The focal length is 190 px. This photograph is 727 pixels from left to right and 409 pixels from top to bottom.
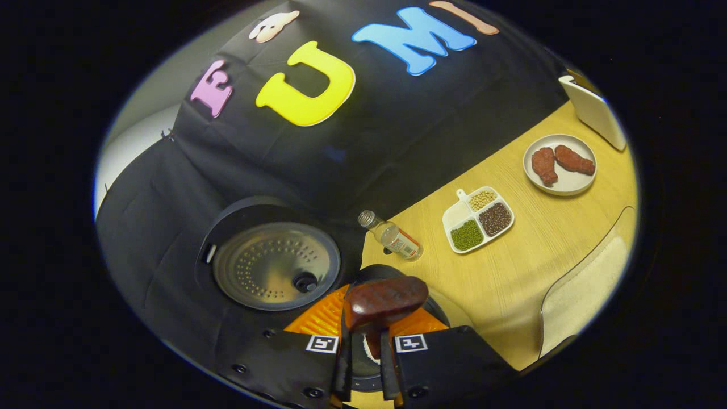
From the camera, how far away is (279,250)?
194 millimetres

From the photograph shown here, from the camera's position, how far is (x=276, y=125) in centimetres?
52.9

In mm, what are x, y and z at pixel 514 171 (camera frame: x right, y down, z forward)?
(414, -116, 367)

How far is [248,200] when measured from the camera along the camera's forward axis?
14.7 cm

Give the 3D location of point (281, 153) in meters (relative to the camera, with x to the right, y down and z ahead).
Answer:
(-0.308, -0.226, 0.590)

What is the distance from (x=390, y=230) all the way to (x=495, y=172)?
37.5 cm

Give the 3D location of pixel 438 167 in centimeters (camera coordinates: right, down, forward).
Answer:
(25.8, -16.4, 59.6)

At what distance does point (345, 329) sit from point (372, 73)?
65.1cm

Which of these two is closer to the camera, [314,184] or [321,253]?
[321,253]

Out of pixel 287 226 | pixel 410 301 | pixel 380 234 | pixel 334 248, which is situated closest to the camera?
pixel 410 301

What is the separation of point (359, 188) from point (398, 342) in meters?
0.62

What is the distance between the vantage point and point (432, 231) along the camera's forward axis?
504 mm

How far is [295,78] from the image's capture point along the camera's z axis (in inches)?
16.64

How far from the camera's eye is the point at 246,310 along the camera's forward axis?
0.579ft

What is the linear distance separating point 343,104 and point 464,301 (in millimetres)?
675

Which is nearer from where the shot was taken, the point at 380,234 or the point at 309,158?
the point at 380,234

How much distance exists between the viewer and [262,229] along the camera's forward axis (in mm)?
163

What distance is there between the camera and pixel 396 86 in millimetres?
442

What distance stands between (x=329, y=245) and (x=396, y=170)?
1.544 feet

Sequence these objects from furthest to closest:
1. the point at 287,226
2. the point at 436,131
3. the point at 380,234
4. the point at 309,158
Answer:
the point at 309,158, the point at 436,131, the point at 380,234, the point at 287,226

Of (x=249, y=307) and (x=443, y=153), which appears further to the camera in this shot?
(x=443, y=153)

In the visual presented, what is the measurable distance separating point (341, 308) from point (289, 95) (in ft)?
2.18

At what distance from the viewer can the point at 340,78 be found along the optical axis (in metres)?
0.42
